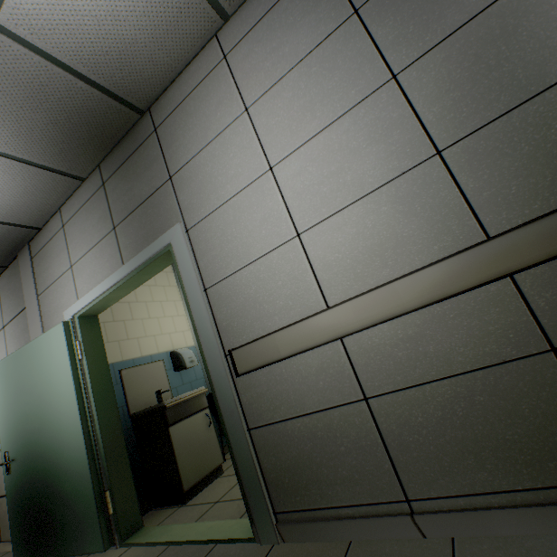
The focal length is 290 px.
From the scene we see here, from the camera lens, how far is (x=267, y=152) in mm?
1877

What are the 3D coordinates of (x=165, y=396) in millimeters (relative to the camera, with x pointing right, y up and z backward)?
(-1453, -1513, -3706)

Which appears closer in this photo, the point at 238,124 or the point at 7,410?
the point at 238,124

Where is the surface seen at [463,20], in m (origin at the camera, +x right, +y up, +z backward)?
(0.87, 1.21, -1.36)

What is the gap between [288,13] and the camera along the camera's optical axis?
72.3 inches

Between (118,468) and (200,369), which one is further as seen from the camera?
(200,369)

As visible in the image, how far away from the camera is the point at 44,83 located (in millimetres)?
2038

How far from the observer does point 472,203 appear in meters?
1.31

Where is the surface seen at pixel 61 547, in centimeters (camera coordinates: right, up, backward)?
(-197, -244, -262)

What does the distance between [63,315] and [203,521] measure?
2.42 m

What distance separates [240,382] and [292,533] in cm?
88

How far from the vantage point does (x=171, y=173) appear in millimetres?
2326

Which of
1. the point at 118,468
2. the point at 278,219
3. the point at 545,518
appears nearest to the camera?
the point at 545,518

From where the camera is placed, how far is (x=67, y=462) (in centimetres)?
268

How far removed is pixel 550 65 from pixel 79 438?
402 centimetres

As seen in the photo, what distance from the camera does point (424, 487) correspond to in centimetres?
135

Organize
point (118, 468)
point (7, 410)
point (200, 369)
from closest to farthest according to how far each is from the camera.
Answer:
point (118, 468) < point (7, 410) < point (200, 369)

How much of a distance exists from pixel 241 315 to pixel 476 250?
1.35 meters

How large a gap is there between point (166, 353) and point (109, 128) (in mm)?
2769

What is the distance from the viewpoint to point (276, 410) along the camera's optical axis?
1765 millimetres

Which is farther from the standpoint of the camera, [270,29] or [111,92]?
[111,92]

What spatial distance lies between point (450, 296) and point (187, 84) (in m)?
2.39

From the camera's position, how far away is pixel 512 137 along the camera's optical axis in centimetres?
125
